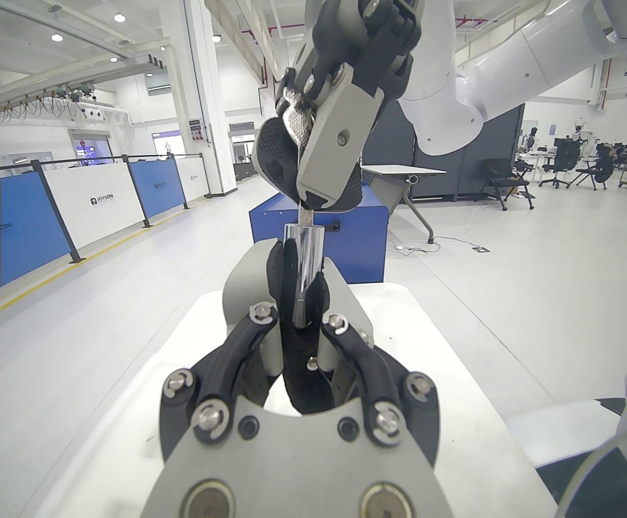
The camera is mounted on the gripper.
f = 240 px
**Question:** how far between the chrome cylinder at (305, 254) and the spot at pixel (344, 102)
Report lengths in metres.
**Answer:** 0.063

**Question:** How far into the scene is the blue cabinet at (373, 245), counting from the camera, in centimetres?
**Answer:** 68.8

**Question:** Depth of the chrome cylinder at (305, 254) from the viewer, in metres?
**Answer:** 0.107

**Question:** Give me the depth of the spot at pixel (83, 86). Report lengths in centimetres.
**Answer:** 427.7

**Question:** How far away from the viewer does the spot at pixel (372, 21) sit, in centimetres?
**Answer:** 8.0

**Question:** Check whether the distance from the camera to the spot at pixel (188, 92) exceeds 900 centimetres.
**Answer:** No.

